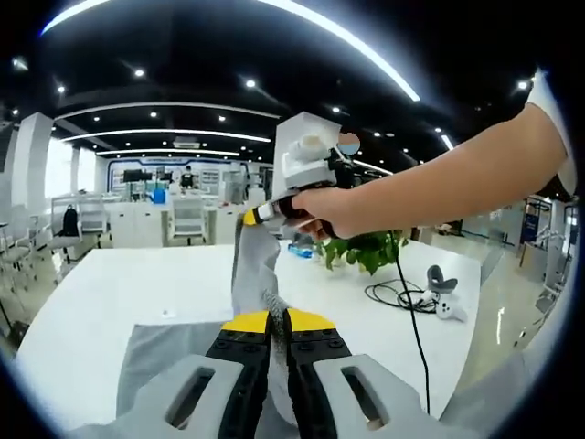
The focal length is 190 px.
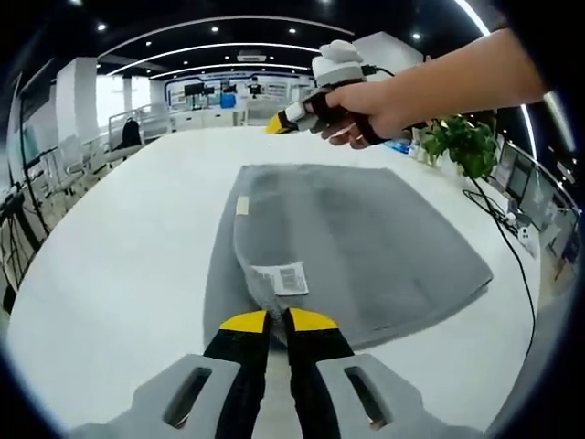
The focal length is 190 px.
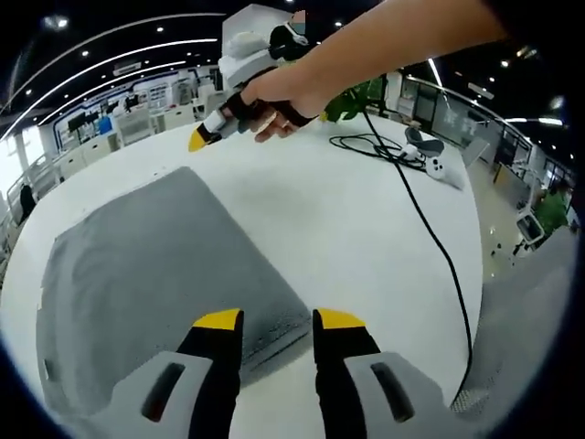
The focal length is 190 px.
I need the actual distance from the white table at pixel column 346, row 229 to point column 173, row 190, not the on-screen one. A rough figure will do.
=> 1 ft.
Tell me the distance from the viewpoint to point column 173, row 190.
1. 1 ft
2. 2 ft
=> 1.
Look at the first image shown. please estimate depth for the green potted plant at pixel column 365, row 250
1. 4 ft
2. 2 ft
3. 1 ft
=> 2.
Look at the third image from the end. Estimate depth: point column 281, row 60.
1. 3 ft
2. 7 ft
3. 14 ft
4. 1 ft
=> 2.
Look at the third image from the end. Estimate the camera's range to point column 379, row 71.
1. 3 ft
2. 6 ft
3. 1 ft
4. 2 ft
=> 2.
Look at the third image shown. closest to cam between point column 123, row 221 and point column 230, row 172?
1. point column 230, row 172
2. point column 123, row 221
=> 2.
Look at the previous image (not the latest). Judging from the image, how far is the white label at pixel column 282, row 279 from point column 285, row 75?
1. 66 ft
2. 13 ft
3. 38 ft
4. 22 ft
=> 4.
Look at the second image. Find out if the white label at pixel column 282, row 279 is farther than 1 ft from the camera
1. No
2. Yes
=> 1.
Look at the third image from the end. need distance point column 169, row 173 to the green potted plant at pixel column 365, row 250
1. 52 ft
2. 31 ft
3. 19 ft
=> 3.
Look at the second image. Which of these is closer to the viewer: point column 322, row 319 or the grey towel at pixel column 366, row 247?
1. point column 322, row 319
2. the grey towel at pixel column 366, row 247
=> 1.
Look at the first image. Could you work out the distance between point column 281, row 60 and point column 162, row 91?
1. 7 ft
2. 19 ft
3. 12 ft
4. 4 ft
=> 1.
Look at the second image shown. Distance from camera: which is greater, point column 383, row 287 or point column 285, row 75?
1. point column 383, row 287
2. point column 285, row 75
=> 2.
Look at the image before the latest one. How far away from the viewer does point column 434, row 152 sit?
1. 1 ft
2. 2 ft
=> 2.
